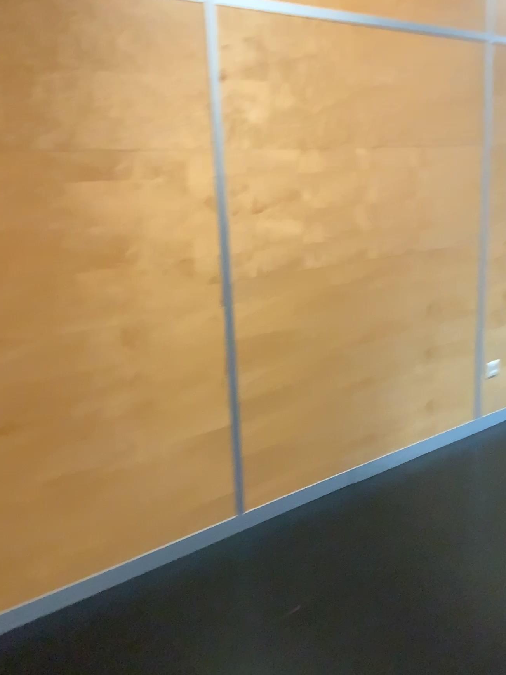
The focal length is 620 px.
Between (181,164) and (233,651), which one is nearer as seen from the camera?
(233,651)

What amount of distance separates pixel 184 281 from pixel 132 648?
125 cm

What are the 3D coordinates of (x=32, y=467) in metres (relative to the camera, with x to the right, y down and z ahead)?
(-0.73, 0.43, 2.06)

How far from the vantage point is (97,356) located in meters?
2.14

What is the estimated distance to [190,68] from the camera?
7.19 ft

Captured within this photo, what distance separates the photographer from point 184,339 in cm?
236

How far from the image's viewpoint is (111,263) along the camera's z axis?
83.6 inches

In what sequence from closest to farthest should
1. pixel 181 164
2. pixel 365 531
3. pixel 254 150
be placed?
pixel 181 164 < pixel 254 150 < pixel 365 531

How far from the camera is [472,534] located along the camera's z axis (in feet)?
8.40

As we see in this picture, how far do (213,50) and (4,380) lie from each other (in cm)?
137

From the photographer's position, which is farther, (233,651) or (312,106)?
(312,106)

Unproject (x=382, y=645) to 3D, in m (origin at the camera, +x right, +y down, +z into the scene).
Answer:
(0.40, 0.96, 1.95)

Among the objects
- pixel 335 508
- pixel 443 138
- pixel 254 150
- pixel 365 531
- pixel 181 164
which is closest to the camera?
pixel 181 164

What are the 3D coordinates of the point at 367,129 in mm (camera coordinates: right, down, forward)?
(515, -930, 2769)

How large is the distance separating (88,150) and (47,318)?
1.86 ft

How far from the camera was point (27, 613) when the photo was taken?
2123 mm

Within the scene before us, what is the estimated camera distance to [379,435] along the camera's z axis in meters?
3.14

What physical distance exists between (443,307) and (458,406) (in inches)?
23.9

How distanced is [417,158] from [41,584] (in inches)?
96.5

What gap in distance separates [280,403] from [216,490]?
0.46 meters

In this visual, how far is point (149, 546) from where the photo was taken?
2.39m

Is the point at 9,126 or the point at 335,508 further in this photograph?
the point at 335,508

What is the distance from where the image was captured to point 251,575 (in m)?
2.36
